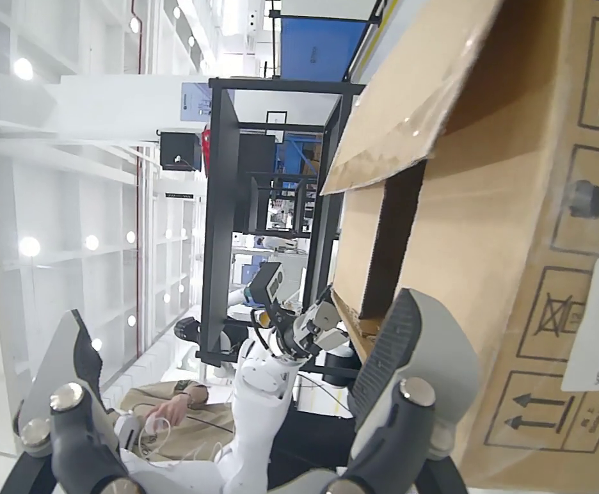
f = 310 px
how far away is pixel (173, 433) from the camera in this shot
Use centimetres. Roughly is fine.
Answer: 92 centimetres
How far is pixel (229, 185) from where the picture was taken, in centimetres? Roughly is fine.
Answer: 104 centimetres
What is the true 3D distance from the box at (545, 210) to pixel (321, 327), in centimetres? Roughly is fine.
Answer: 34 centimetres
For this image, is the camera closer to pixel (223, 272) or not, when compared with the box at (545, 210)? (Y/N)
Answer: N
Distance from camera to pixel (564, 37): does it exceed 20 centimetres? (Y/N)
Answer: N
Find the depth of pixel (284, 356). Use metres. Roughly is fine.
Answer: 0.49 metres
